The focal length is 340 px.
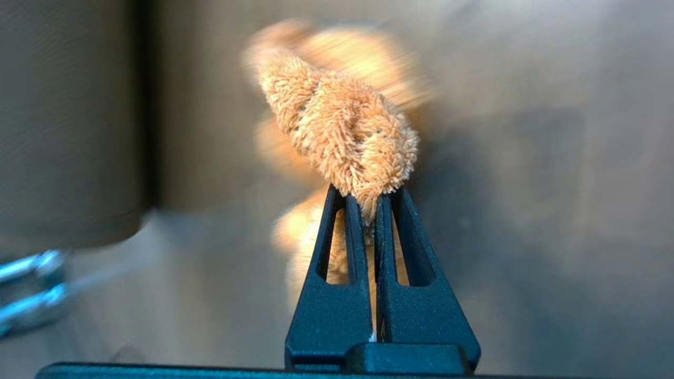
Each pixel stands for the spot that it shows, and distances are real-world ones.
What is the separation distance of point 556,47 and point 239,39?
0.208 meters

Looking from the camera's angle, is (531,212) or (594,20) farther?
(531,212)

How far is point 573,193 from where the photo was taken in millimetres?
166

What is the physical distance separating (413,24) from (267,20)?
10.8 cm

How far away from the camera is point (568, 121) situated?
15.3 centimetres

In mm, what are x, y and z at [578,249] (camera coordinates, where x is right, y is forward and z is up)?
(127, 176, -30)

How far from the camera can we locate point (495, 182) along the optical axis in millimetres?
188

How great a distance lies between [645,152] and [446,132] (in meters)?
0.087

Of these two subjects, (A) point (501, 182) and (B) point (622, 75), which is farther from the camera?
(A) point (501, 182)

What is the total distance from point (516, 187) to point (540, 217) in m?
0.021

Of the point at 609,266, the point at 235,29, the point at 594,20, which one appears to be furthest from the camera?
the point at 235,29

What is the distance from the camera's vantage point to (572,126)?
0.501 feet

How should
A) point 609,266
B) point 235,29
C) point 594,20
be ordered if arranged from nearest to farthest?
point 594,20
point 609,266
point 235,29

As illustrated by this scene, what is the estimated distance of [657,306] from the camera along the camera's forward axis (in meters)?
0.166

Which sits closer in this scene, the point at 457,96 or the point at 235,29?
the point at 457,96

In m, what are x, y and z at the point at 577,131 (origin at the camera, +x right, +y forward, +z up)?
(0.109, 0.152, 0.028)

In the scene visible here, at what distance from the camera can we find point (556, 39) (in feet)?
0.463

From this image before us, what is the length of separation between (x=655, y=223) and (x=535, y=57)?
9.2 cm

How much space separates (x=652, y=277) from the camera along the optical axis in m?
0.161

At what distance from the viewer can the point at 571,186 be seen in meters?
0.165

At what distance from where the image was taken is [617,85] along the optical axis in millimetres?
136

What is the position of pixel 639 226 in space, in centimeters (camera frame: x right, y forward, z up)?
(14.0, 15.5, -1.6)

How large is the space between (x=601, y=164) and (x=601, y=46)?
0.169 feet
